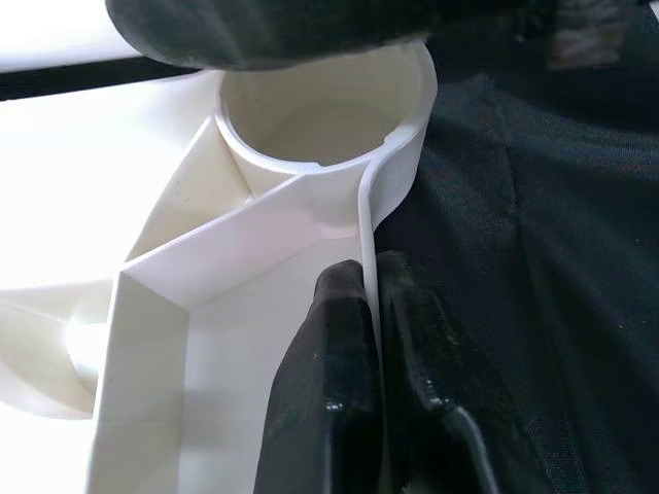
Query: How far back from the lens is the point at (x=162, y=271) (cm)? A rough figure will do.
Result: The point at (x=162, y=271) sits about 12 cm away.
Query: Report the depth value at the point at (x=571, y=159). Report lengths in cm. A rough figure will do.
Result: That's 13 cm.
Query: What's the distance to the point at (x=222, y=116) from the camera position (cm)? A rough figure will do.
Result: 11 cm or so.
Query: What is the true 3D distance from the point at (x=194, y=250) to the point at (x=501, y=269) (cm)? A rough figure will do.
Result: That's roughly 9 cm.
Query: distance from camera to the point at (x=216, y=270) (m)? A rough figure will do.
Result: Estimated at 0.13 m.
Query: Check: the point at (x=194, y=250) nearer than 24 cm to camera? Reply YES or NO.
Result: YES
